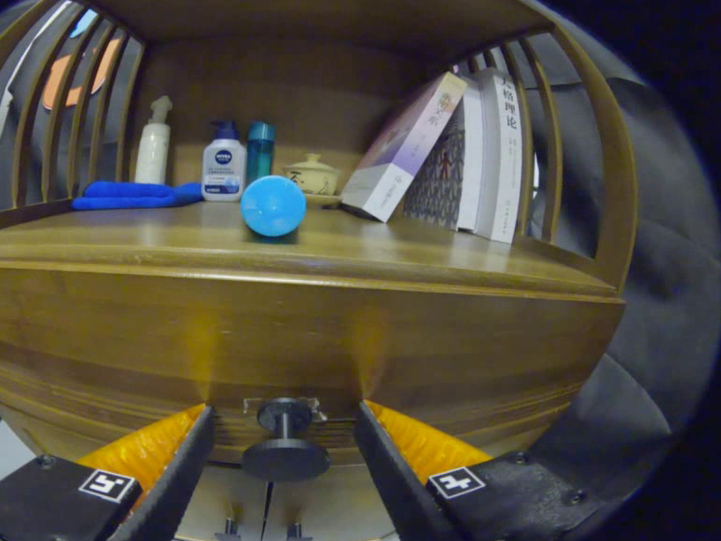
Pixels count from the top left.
**Which of the point at x=139, y=200 or the blue ball at x=274, y=204 is the shorter distance from the camera?**
the blue ball at x=274, y=204

**Which one is less deep in the scene, the point at x=506, y=377 or the point at x=364, y=344?**
the point at x=364, y=344

**Tell me: the point at x=396, y=369 or the point at x=384, y=139, which is nearer the camera?**
the point at x=396, y=369

